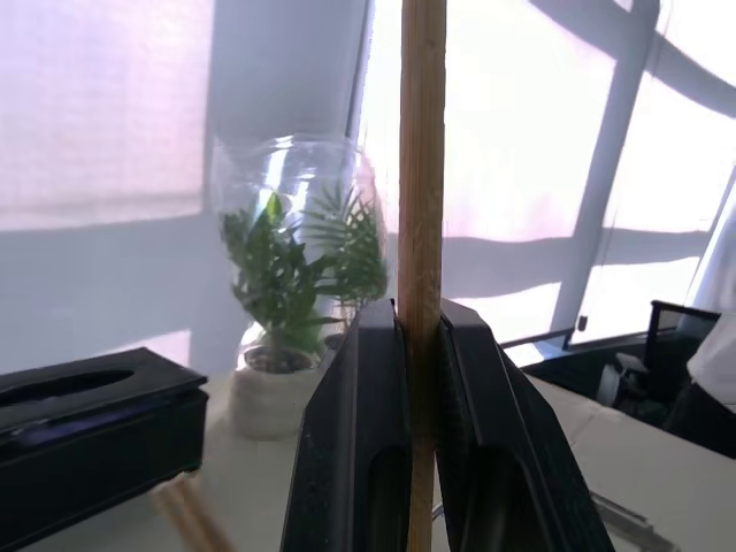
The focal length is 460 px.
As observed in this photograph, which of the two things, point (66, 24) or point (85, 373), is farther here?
point (66, 24)

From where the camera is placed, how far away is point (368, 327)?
0.081 m

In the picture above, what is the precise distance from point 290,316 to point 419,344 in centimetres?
45.2

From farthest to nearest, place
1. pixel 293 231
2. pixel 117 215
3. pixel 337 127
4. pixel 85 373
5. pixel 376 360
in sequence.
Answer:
pixel 337 127, pixel 117 215, pixel 293 231, pixel 85 373, pixel 376 360

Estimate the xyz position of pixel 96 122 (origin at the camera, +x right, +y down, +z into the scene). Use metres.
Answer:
(-0.375, -0.214, 0.618)

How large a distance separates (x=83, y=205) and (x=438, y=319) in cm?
69.5

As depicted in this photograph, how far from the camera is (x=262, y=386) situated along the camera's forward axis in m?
0.488

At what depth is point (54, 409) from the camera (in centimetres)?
34.2

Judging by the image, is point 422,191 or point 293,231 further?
point 293,231

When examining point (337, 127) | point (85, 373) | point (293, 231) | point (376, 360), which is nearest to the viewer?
point (376, 360)

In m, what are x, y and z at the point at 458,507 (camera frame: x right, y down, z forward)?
(0.013, 0.034, 0.066)

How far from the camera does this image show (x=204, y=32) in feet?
2.249

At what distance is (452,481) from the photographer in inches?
2.63

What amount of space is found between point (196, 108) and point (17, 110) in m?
0.231

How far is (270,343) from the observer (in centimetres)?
52.4

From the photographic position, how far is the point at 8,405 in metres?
0.357

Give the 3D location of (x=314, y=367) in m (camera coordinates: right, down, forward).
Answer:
(-0.063, 0.105, 0.532)

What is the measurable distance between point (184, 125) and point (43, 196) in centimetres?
22.2

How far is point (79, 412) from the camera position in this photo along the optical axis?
344 millimetres

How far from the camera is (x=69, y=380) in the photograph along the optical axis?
39.6 centimetres

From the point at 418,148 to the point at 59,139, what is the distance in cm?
67.9

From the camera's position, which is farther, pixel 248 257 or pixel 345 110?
pixel 345 110

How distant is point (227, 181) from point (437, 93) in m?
0.486
